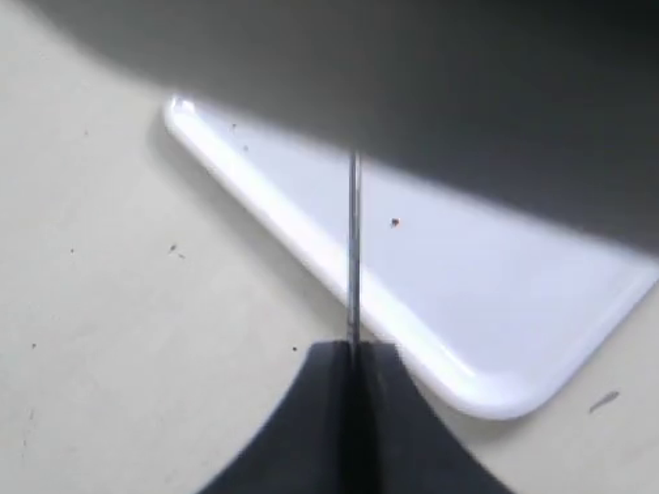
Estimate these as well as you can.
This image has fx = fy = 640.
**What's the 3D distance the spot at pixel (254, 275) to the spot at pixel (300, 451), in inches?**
They're about 9.4 inches apart.

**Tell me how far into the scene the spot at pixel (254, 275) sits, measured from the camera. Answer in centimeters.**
The spot at pixel (254, 275) sits about 31.5 centimeters away.

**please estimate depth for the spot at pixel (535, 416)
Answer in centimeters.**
The depth is 26.1 centimeters.

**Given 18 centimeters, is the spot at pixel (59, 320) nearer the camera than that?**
nope

